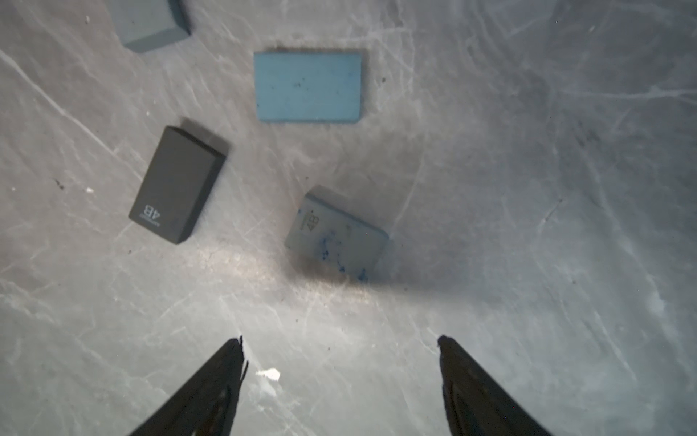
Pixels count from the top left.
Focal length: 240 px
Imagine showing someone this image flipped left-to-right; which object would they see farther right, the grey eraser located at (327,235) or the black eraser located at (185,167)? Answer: the black eraser
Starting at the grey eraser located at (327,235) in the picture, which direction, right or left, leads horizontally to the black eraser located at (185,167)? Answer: left
